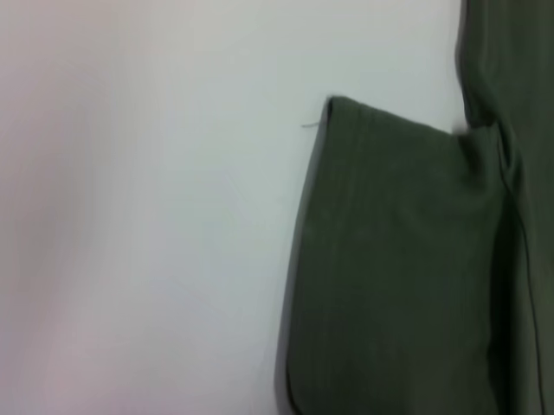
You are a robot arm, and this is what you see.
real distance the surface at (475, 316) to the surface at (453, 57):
133 millimetres
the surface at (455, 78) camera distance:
275 millimetres
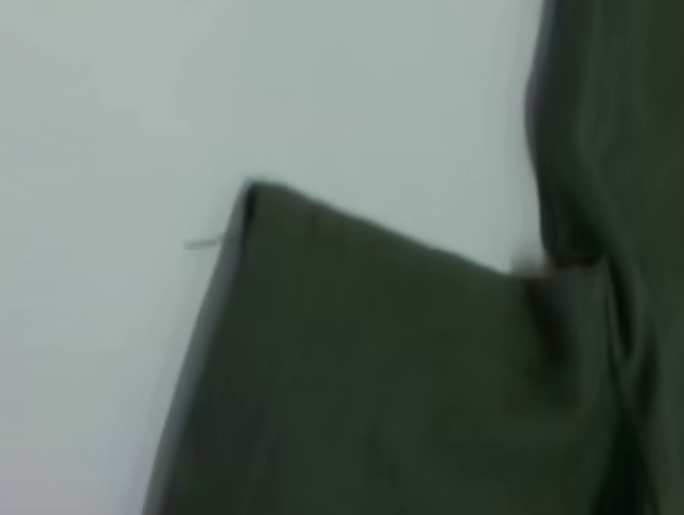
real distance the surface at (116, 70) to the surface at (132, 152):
17 millimetres
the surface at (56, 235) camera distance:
244 millimetres
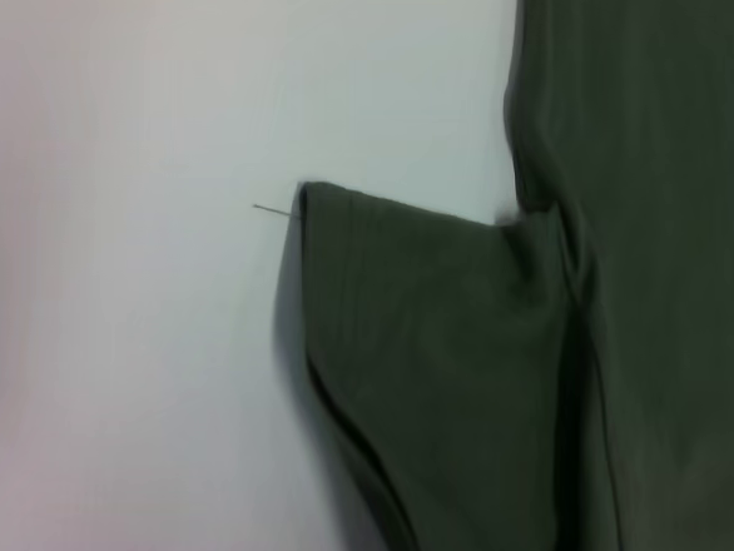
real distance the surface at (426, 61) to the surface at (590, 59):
87 millimetres
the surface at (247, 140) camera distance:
210 millimetres
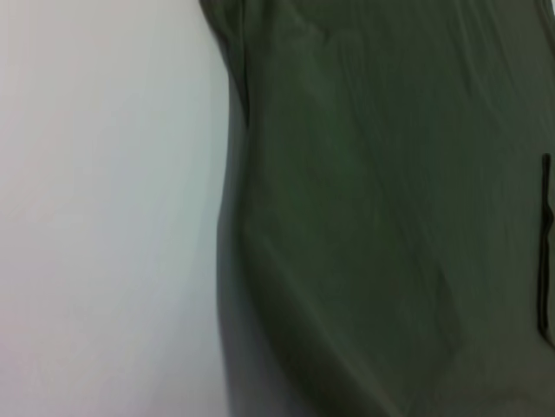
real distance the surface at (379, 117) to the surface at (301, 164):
87 millimetres
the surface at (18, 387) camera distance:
144 millimetres
